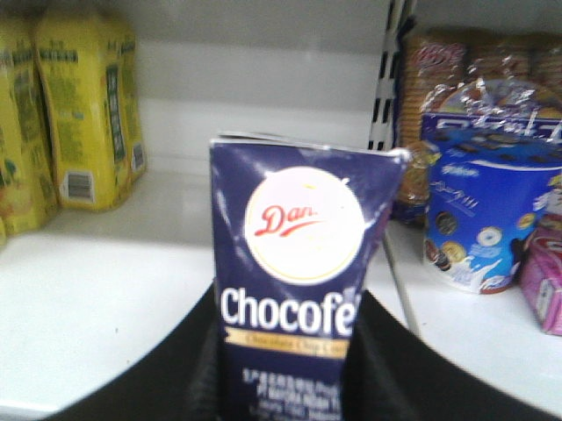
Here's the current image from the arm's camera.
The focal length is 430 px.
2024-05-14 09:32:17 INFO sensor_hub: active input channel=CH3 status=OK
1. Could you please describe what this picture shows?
A dark blue package with a round white logo is held up in front of a white shelf, with yellow packs on the left and a blue tub, a pink pack and other packaged goods on the right.
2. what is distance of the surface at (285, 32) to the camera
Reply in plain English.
About 45.5 cm.
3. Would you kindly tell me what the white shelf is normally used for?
Holding and displaying goods
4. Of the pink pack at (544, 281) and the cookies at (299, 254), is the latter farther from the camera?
nope
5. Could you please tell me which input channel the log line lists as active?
CH3
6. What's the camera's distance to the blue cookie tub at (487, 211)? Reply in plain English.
Close to 29.2 cm.
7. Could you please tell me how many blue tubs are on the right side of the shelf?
One
